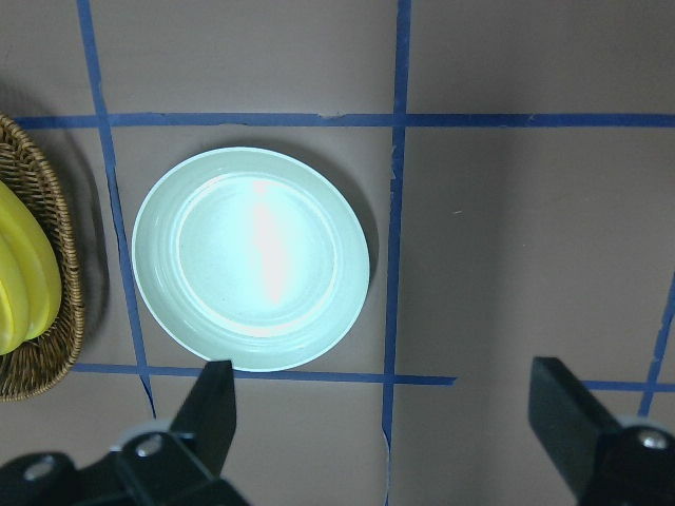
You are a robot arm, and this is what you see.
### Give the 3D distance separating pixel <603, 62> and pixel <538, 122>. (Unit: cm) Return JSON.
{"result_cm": 6.0}

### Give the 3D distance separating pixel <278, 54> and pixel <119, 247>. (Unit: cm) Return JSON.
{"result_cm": 21.7}

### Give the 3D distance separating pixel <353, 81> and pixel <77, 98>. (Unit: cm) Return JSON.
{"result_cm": 22.1}

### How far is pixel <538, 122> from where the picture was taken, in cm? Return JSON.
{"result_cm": 37.5}

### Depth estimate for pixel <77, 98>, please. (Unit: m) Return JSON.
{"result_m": 0.391}

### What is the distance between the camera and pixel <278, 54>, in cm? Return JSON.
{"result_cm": 37.1}

